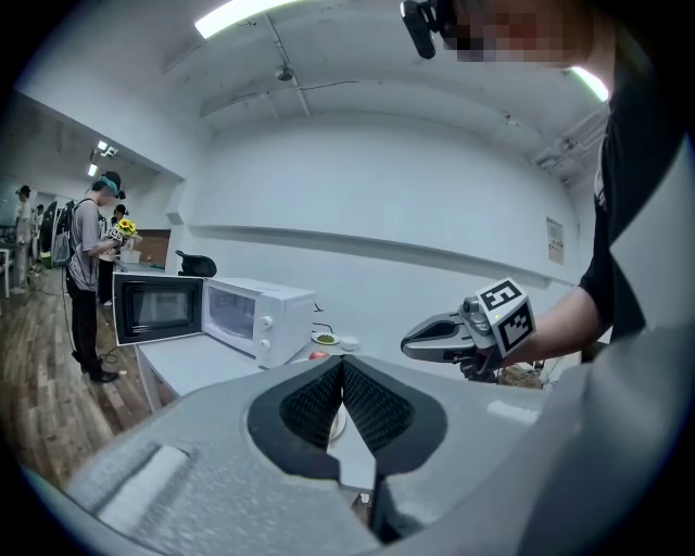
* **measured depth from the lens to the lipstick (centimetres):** not in this picture
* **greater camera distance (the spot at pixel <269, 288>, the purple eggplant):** no purple eggplant visible
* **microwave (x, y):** <244, 316>
